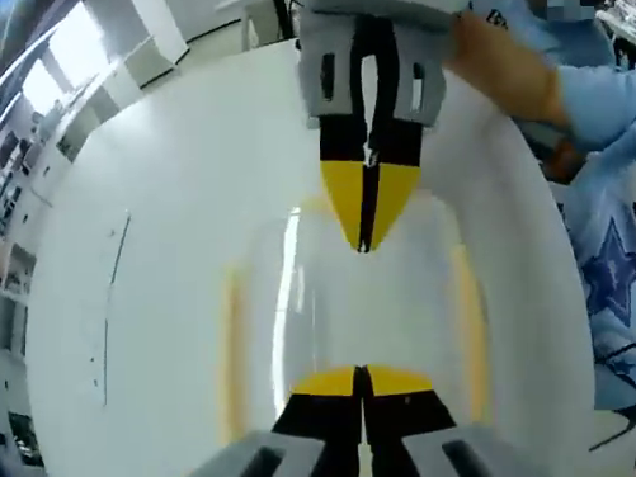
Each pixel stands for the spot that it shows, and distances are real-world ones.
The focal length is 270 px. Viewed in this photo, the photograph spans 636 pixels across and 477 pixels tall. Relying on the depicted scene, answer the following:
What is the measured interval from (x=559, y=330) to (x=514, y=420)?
0.289 feet

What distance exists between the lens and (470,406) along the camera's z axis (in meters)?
0.152

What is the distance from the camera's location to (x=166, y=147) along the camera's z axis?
15.86 inches

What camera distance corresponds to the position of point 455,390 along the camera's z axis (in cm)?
16.2

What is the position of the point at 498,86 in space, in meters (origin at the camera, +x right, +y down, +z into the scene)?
(0.188, -0.169, 0.207)

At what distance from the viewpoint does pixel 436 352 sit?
179mm

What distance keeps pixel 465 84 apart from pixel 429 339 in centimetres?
35.4

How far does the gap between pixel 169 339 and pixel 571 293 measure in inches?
15.94

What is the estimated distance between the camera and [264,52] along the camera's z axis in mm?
492

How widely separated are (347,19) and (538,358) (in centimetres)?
27.4

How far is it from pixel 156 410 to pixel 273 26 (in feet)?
9.465

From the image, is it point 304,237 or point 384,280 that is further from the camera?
point 304,237

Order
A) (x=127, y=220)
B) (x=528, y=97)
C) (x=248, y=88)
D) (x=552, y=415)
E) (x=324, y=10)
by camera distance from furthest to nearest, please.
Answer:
1. (x=248, y=88)
2. (x=127, y=220)
3. (x=528, y=97)
4. (x=552, y=415)
5. (x=324, y=10)

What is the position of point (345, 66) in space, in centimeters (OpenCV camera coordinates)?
(1.0, -8.2, 10.8)

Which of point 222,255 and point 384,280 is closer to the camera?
point 384,280

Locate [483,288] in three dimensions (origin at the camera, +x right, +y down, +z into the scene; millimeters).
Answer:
(135, 42, 189)

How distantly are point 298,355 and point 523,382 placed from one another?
190 mm

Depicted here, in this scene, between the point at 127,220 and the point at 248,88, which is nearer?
the point at 127,220

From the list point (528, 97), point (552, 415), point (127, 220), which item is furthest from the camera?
point (127, 220)

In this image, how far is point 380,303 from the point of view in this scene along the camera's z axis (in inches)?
8.18

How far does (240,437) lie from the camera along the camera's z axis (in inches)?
7.28

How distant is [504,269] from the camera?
18.9 centimetres

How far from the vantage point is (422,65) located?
0.106m
